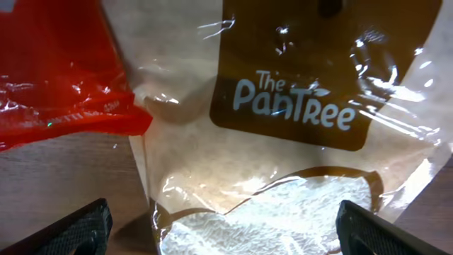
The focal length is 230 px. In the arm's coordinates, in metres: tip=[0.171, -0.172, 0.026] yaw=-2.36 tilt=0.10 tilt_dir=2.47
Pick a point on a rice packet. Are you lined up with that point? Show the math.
Rice packet: pixel (284, 163)
Spot straight below the gripper: (223, 189)
Gap right in the picture: about 0.027 m
Gap up in the picture: about 0.013 m
Picture right, in the arm's axes = (cos(yaw), sin(yaw)) = (cos(-2.36), sin(-2.36)) = (-0.710, -0.704)
Picture up, in the arm's axes = (-sin(yaw), cos(yaw)) = (0.704, -0.710)
Move = gap right * picture right + gap up * picture up = 0.027 * (-0.710, -0.704) + 0.013 * (0.704, -0.710) = (-0.010, -0.028) m
Goal = tip + move = (0.171, -0.172) + (-0.010, -0.028) = (0.161, -0.200) m
Distance to move = sqrt((-0.010)^2 + (-0.028)^2) = 0.030 m
Lined up (within 0.02 m)? 0.030 >= 0.02, so no
